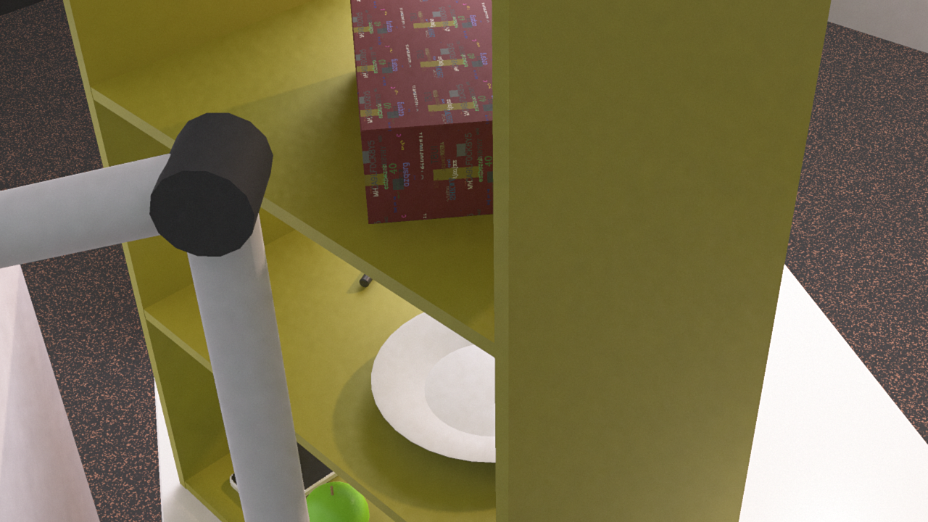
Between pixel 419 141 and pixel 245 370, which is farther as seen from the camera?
pixel 419 141

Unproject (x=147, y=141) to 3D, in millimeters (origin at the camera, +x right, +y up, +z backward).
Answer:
(-256, 97, -945)

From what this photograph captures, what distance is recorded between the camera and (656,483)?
851mm

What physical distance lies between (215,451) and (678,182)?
0.647m

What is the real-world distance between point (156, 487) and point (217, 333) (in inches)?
66.47

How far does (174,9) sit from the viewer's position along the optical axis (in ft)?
2.990

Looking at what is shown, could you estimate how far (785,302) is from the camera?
1.366 metres

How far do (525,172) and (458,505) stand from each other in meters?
0.338

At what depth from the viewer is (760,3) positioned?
0.667 m

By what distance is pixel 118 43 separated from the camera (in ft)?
2.915

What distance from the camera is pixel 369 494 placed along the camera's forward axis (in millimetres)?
844

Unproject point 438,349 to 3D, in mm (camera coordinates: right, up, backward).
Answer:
(-21, -72, -955)

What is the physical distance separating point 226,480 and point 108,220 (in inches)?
23.76

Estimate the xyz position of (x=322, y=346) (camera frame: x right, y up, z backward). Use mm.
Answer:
(-118, -71, -971)

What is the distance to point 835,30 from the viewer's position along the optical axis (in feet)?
12.212

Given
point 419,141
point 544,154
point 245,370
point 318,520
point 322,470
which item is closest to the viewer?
point 544,154

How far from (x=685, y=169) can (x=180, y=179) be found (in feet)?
0.962

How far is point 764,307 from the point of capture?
2.811 feet

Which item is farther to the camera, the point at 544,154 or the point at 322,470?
the point at 322,470

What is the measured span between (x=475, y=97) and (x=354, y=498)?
1.547 feet

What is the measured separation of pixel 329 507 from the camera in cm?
104.3

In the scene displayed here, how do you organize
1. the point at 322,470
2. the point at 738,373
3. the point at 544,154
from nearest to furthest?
the point at 544,154 → the point at 738,373 → the point at 322,470

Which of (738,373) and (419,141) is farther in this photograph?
(738,373)
